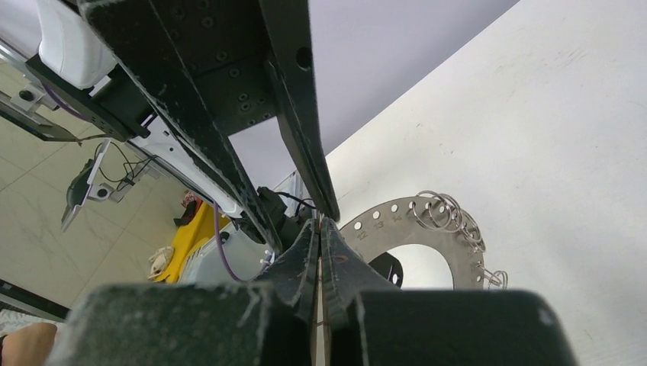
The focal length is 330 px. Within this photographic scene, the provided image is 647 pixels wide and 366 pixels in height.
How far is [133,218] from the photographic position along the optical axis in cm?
295.3

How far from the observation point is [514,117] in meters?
0.455

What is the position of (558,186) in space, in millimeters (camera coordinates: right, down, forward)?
(248, 1, 344)

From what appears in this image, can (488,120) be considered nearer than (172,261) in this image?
Yes

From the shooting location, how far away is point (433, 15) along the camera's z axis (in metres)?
0.685

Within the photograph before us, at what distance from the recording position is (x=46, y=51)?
1.123ft

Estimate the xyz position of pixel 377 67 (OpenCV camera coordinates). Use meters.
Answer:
(0.122, -0.270, 0.749)

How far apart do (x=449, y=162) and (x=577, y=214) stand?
19.7 centimetres

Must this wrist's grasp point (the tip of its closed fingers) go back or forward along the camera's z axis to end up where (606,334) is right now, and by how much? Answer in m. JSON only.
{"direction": "forward", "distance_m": 0.094}

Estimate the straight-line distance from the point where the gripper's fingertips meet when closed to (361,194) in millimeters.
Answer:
459

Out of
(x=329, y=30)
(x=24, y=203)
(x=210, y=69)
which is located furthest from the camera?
(x=24, y=203)

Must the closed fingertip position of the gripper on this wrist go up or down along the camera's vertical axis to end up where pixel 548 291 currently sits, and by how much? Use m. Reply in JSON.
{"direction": "down", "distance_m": 0.076}

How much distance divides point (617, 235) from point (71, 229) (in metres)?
3.069

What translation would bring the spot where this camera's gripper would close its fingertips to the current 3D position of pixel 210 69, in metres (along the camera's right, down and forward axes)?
(-0.051, -0.071, 0.002)

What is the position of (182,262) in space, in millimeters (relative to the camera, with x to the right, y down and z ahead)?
(-1094, 596, 2541)

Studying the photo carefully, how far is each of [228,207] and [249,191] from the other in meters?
0.435

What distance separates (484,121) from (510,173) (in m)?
0.125

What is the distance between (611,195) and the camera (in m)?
0.302

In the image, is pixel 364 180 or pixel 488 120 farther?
pixel 364 180

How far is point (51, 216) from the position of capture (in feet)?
7.811

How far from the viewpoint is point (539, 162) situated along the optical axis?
1.246 feet

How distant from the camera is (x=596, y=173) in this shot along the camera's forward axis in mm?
325

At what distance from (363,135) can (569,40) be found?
0.398m

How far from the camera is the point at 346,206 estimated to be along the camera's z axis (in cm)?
61.4

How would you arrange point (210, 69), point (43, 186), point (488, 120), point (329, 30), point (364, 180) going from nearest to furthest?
point (210, 69) → point (488, 120) → point (364, 180) → point (329, 30) → point (43, 186)

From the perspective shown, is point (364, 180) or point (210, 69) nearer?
point (210, 69)

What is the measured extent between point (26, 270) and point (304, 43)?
2.833 metres
